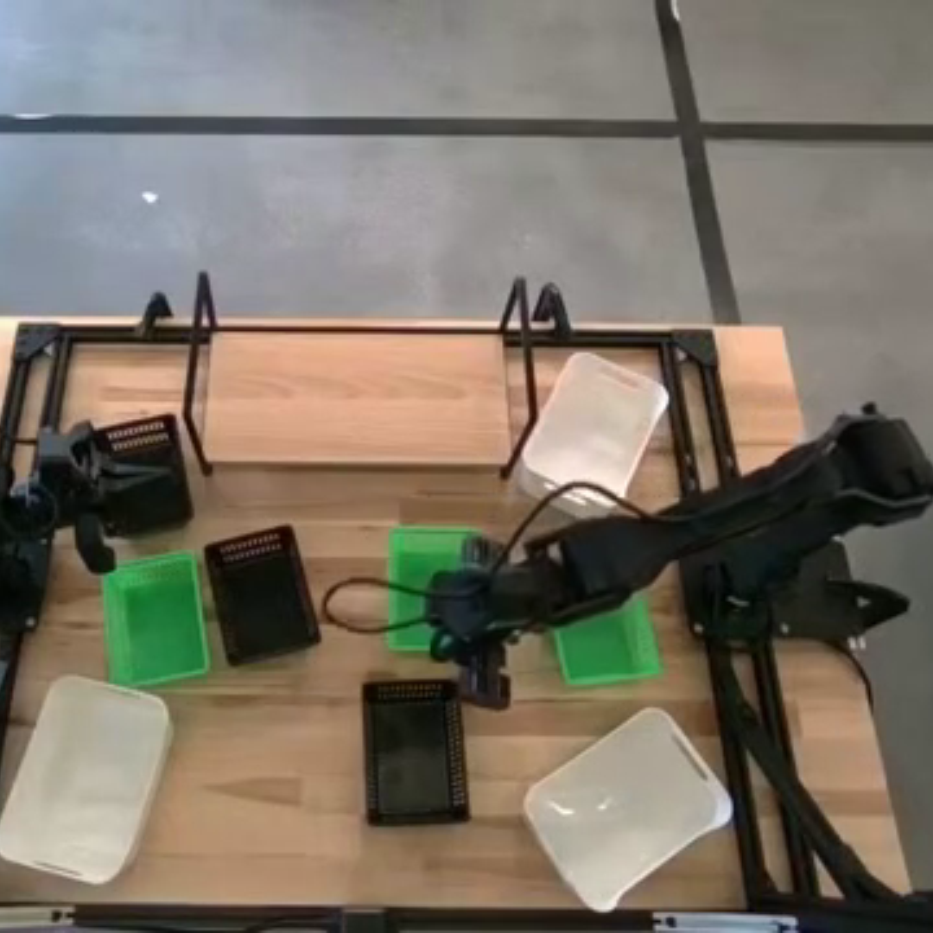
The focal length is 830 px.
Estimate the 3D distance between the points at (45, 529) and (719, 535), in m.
0.66
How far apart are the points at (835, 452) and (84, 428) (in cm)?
75.6
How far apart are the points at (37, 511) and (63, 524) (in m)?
0.03
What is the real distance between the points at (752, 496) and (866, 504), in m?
0.08
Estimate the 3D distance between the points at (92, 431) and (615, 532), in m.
0.57
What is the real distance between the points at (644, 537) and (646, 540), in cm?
0.3
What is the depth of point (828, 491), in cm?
64.4
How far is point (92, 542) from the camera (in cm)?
82.2
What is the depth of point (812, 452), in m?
0.66
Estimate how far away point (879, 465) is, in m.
0.67
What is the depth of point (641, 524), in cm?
71.1
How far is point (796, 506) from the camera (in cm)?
65.3
